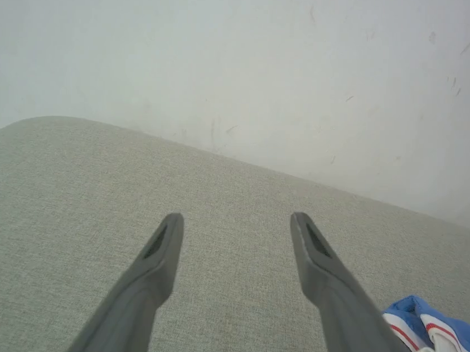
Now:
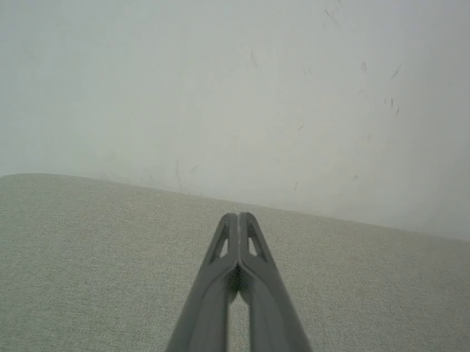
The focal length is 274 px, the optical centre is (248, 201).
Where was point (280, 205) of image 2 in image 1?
[313, 178]
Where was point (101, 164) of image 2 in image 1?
[135, 115]
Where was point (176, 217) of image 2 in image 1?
[217, 179]
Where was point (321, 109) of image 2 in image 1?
[376, 80]
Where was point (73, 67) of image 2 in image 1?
[116, 6]
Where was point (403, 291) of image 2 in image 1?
[444, 282]
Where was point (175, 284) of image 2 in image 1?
[221, 249]
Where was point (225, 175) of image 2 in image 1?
[261, 140]
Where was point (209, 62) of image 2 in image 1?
[263, 13]
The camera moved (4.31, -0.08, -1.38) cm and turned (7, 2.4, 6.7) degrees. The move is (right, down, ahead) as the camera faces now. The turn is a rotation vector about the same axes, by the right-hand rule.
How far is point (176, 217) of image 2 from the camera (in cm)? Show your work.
In image 1: (217, 179)
Lens distortion: small
Without the rotation = (217, 179) rotated by (-7, -2.4, -6.7) degrees = (205, 217)
Shift in x = 205 - 176 = 29 px
Pixels from centre = 205 - 248 = -43 px
Depth = (focal length · move right - pixels from centre · move ahead) / shift = (274 · 4.31 - (-43) · (-1.38)) / 29 = (1180.94 - 59.34) / 29 = 1121.6 / 29 = 38.7 cm
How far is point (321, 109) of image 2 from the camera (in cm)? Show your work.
In image 1: (376, 80)
Lens distortion: small
Without the rotation = (376, 80) rotated by (-7, -2.4, -6.7) degrees = (345, 107)
Shift in x = 345 - 321 = 24 px
Pixels from centre = 345 - 248 = 97 px
Depth = (focal length · move right - pixels from centre · move ahead) / shift = (274 · 4.31 - 97 · (-1.38)) / 24 = (1180.94 - (-133.86)) / 24 = 1314.8 / 24 = 54.8 cm
